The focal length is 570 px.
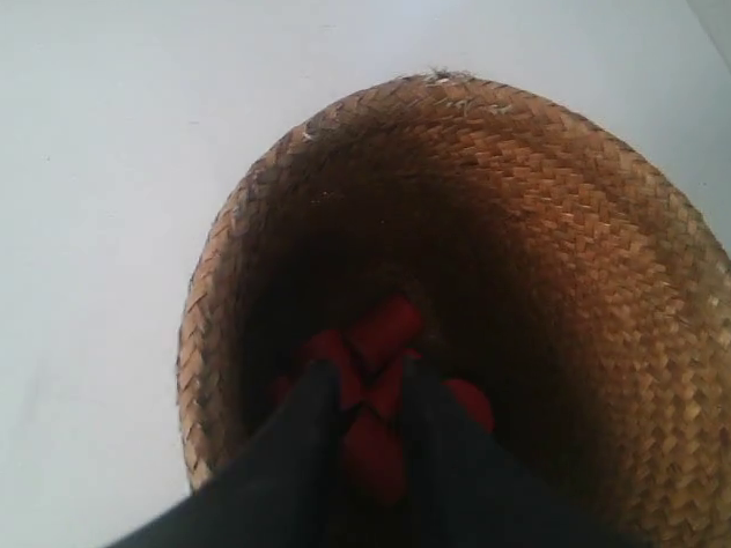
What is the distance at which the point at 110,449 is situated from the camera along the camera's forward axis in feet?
1.264

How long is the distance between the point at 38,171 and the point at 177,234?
108mm

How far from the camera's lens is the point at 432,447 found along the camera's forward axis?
0.274ft

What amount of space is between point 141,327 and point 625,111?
489 millimetres

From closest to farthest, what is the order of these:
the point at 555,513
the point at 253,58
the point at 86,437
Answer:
the point at 555,513, the point at 86,437, the point at 253,58

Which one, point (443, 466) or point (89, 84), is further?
point (89, 84)

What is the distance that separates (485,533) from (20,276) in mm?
420

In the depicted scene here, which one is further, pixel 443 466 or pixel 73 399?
pixel 73 399

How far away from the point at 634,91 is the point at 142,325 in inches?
20.26

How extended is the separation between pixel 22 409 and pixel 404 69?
43.4 centimetres

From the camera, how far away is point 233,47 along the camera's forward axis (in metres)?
0.507

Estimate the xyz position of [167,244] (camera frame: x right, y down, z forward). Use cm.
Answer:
(-15.2, -2.3, 43.6)

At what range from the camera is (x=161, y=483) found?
389mm

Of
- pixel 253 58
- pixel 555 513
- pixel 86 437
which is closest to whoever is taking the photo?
pixel 555 513

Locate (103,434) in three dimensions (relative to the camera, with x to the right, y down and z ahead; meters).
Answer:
(-0.174, 0.106, 0.387)

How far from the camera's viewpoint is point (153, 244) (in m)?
0.432

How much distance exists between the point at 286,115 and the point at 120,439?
0.961 feet

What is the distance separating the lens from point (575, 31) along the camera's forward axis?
57.5 cm

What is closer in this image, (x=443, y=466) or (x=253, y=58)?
(x=443, y=466)

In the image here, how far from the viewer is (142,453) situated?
1.281ft

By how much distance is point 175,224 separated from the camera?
1.450 ft

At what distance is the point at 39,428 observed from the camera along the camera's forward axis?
376 mm

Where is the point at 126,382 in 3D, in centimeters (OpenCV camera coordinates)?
(-16.5, 7.4, 40.0)
